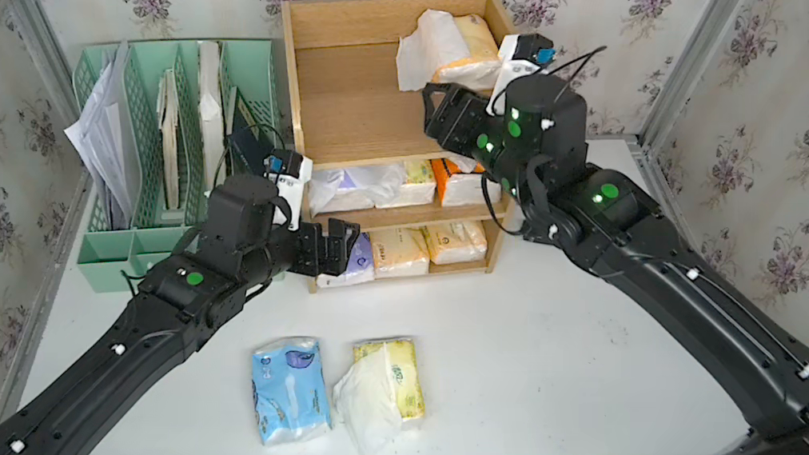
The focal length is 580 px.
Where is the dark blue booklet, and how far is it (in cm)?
(251, 155), 103.4 cm
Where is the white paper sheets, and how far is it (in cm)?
(116, 168), 91.1 cm
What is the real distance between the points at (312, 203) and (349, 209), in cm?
7.2
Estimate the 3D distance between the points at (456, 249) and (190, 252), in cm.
51.2
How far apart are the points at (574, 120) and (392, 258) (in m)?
0.516
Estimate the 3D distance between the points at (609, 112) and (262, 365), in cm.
87.9
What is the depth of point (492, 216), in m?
0.618
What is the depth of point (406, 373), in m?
0.858
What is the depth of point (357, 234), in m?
0.753
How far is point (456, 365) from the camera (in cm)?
92.2
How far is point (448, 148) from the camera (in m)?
0.634
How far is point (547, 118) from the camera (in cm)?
49.6
